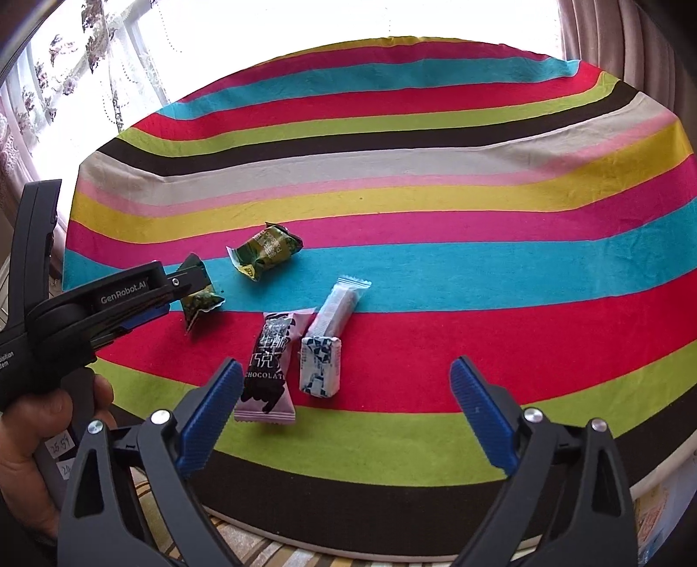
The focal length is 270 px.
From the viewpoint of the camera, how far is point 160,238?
1.001ft

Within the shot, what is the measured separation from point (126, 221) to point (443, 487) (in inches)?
19.33

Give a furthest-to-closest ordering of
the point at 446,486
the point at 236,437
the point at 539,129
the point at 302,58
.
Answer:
the point at 302,58, the point at 539,129, the point at 236,437, the point at 446,486

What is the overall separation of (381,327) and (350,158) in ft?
0.772

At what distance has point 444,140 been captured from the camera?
11.96 inches

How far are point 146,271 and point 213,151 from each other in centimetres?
35.4

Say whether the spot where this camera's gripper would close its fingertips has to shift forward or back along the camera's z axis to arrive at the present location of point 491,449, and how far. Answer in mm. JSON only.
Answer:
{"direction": "back", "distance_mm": 65}

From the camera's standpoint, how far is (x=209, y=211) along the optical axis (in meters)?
0.309

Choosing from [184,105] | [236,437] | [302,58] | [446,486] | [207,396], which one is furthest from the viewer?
[184,105]

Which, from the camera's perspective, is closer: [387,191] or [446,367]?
[446,367]

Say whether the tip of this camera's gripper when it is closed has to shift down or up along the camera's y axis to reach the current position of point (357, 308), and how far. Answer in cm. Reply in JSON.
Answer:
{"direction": "up", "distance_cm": 2.1}

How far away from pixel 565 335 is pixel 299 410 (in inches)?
7.33

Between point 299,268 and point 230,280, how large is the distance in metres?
0.070

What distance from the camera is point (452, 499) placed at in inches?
4.00

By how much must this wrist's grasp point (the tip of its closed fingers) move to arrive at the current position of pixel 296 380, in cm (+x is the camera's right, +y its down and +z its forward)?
(-3.4, 2.4, 3.3)

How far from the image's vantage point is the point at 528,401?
123 mm

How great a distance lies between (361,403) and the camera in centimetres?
14.7

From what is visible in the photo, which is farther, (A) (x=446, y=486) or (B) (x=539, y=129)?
(B) (x=539, y=129)

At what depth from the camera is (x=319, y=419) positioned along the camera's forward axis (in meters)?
0.145

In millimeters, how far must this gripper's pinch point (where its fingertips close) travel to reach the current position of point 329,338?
21

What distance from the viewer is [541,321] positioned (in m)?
0.150

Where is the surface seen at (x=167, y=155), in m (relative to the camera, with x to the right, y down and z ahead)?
(-0.320, -0.234, 0.355)

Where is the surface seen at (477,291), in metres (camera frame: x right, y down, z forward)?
(0.093, 0.003, 0.176)

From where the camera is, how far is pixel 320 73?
0.363 meters

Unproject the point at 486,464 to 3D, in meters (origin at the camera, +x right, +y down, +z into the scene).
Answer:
(0.076, 0.098, 0.109)

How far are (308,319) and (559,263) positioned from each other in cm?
20.9
